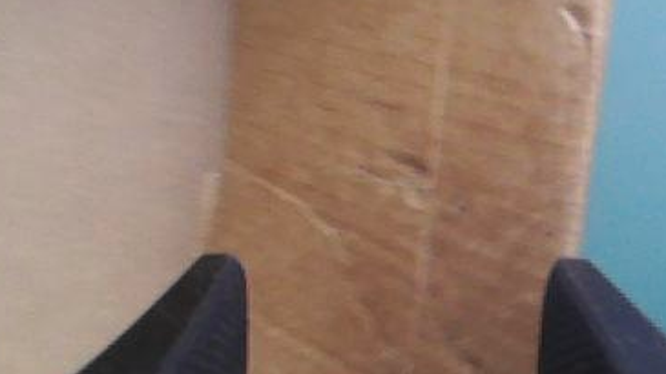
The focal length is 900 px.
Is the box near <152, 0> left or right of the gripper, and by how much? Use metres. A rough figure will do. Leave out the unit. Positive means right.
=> -0.06
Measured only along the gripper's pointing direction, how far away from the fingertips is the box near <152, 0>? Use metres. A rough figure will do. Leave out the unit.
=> 0.13
